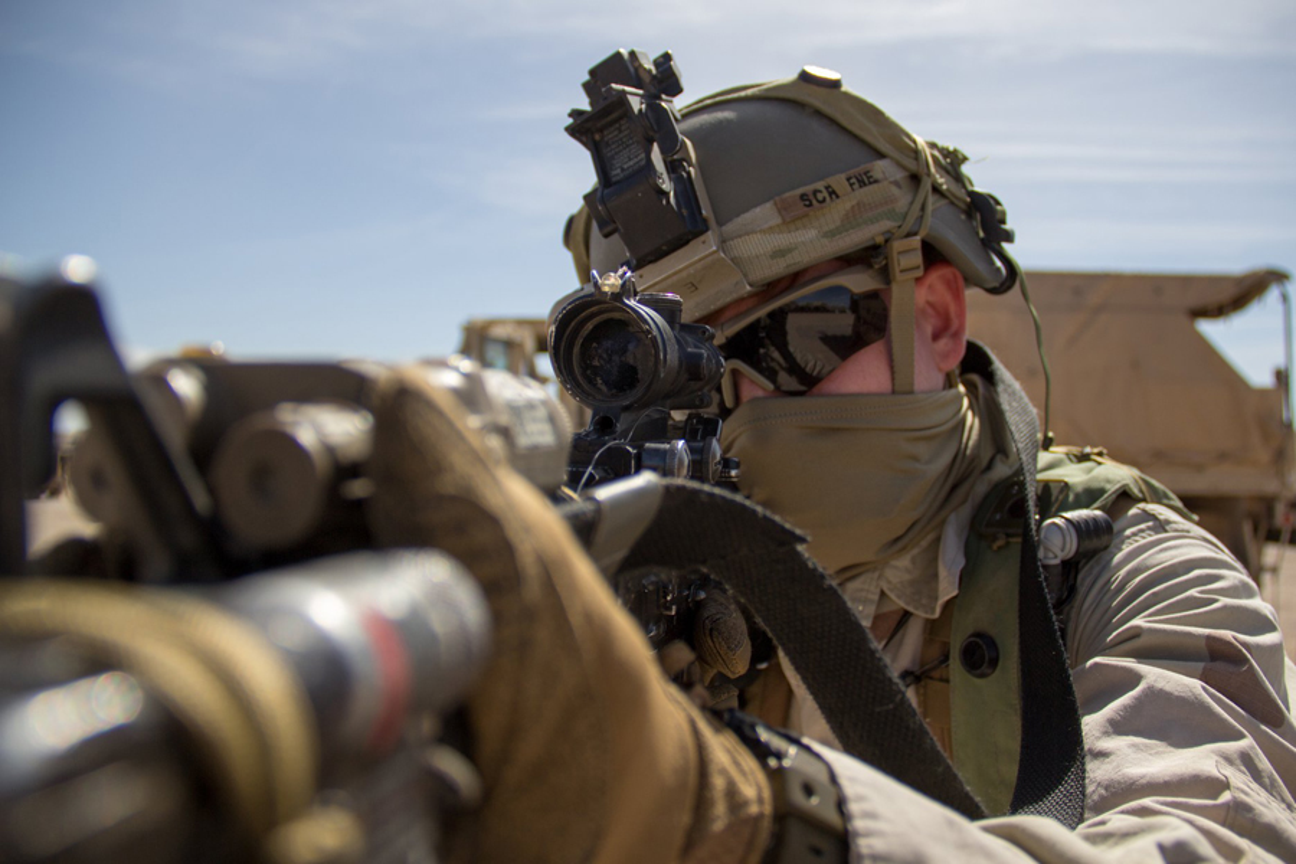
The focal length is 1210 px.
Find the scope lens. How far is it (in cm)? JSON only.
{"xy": [612, 357], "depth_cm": 56.8}
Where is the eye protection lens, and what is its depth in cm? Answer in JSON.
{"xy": [810, 333], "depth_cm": 71.8}
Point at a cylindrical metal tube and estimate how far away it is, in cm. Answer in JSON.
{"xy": [372, 637], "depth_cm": 28.7}
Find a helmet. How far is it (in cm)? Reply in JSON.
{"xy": [815, 196], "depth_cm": 73.6}
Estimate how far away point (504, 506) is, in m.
0.330
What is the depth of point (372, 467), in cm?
32.8
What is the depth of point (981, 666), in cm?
66.2
